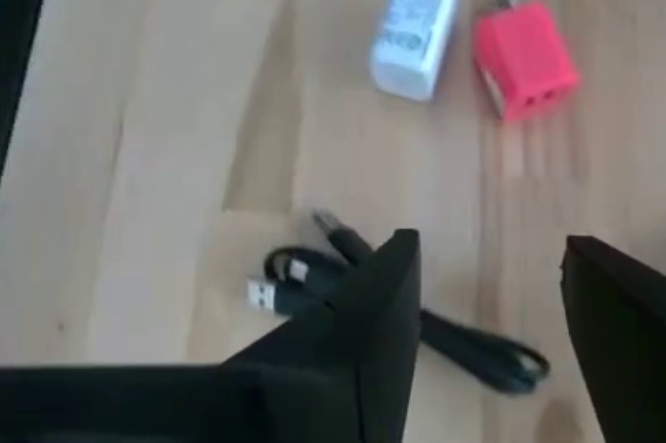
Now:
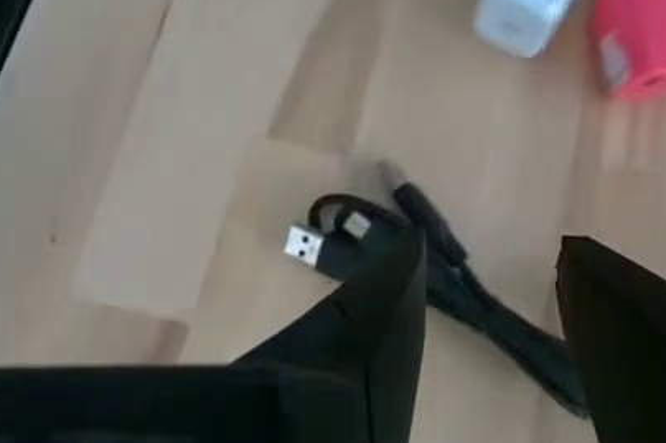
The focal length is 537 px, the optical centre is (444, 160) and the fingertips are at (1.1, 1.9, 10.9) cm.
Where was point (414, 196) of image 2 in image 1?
[347, 238]
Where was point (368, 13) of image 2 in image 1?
[288, 90]
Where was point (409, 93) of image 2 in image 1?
[332, 150]
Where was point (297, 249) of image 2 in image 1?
[257, 298]
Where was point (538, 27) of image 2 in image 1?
[419, 78]
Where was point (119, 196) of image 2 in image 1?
[109, 282]
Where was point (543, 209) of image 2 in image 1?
[459, 225]
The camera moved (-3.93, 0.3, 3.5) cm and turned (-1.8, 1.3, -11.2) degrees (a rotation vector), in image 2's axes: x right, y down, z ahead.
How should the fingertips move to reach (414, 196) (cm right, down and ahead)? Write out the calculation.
Match in image 1: (347, 238)
Lens distortion: small
With the camera's turn undone = (347, 238) rotated by (1.8, -1.3, 11.2) degrees = (323, 200)
Shift in x = 323 - 414 = -91 px
Pixels from centre = 323 - 444 = -121 px
Depth = (focal length × move right - pixels from centre × move ahead) / shift = (537 × (-3.93) - (-121) × 3.5) / (-91) = (-2110.41 - (-423.5)) / (-91) = -1686.91 / (-91) = 18.5 cm
Right of the camera = (x - centre x) × depth / focal length = (414 - 444) × 18.5 / 537 = -1.0 cm
Down from the camera = (y - centre y) × depth / focal length = (196 - 160) × 18.5 / 537 = 1.2 cm
Offset = (right, down, depth) - fingertips = (-1.0, 1.2, 18.5) - (1.1, 1.9, 10.9) = (-2.1, -0.7, 7.6) cm
Between the fingers? no
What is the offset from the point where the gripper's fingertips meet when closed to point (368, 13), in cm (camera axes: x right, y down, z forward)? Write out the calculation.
Match in image 1: (288, 90)
Lens distortion: small
With the camera's turn undone = (288, 90) rotated by (1.8, -1.3, 11.2) degrees = (292, 42)
Shift in x = 292 - 368 = -76 px
Pixels from centre = 292 - 444 = -152 px
Depth = (focal length × move right - pixels from centre × move ahead) / shift = (537 × (-3.93) - (-152) × 3.5) / (-76) = (-2110.41 - (-532)) / (-76) = -1578.41 / (-76) = 20.8 cm
Right of the camera = (x - centre x) × depth / focal length = (368 - 444) × 20.8 / 537 = -2.9 cm
Down from the camera = (y - centre y) × depth / focal length = (13 - 160) × 20.8 / 537 = -5.7 cm
Offset = (right, down, depth) - fingertips = (-2.9, -5.7, 20.8) - (1.1, 1.9, 10.9) = (-4.0, -7.6, 9.9) cm
Between the fingers? no
